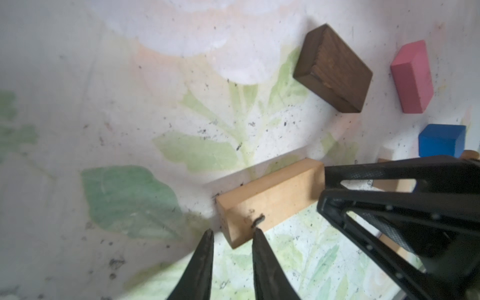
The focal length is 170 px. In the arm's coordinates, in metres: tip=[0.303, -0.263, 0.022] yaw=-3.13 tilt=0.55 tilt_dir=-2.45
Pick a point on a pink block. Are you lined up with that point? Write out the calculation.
Pink block: pixel (410, 66)
Where the gripper would land: (232, 241)
Offset right in the image ≈ 0.173 m
Offset up in the image ≈ 0.107 m
Image right, in the arm's axes = (cos(yaw), sin(yaw)) = (cos(-3.13), sin(-3.13)) = (-1.000, -0.012)
Image up, in the arm's axes = (-sin(yaw), cos(yaw)) = (0.012, -1.000)
Move = offset right · image right + offset up · image up = 0.173 · (-1.000, -0.012) + 0.107 · (0.012, -1.000) = (-0.172, -0.109) m
Target = tip + move = (0.303, -0.263) + (-0.172, -0.109) = (0.131, -0.372) m
Length of the move = √((-0.172)² + (-0.109)²) = 0.204 m
Lined up (within 0.02 m)? 0.204 ≥ 0.02, so no
